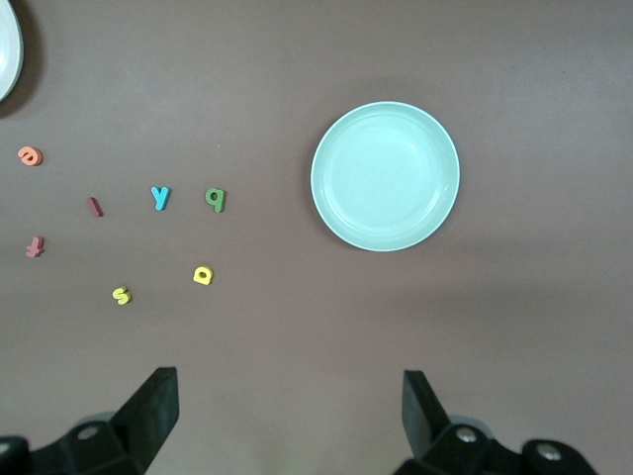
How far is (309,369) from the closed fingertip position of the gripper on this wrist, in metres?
0.461

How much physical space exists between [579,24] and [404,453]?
2.222 ft

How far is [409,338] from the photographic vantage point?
1.923ft

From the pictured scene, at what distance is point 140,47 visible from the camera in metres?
0.505

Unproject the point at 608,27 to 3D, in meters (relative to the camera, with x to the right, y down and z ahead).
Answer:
(0.373, -0.273, 0.490)

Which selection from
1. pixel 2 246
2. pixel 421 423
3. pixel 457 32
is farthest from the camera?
pixel 2 246

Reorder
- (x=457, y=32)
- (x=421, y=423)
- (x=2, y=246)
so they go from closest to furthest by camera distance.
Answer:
(x=421, y=423), (x=457, y=32), (x=2, y=246)

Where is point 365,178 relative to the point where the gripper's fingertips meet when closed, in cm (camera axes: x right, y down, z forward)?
(7.5, -14.3, 36.7)

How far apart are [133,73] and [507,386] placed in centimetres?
71.9

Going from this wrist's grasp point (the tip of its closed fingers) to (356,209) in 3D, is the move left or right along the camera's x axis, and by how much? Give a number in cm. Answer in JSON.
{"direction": "right", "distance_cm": 6.3}

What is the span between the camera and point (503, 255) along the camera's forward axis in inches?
21.86

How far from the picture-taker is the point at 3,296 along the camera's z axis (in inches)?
23.02

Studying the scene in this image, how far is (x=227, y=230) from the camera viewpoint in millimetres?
556

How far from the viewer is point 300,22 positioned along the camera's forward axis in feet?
1.625

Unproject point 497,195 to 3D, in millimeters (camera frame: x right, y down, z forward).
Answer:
(251, -62, 537)

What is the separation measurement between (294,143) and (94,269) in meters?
0.355

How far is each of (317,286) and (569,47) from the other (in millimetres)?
465

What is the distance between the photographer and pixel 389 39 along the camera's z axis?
0.498m

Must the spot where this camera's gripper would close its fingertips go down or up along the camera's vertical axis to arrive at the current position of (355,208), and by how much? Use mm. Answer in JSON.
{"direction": "up", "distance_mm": 103}

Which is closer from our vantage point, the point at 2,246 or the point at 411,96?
the point at 411,96

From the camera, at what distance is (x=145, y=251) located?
56.5 centimetres

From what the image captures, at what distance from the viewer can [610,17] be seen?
48.8 centimetres

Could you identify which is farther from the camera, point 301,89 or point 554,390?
point 554,390

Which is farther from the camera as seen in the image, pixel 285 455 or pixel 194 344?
pixel 285 455

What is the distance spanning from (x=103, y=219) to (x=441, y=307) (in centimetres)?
51.7

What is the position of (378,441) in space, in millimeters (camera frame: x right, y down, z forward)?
(98, 334, 626)

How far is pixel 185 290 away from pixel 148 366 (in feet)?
0.481
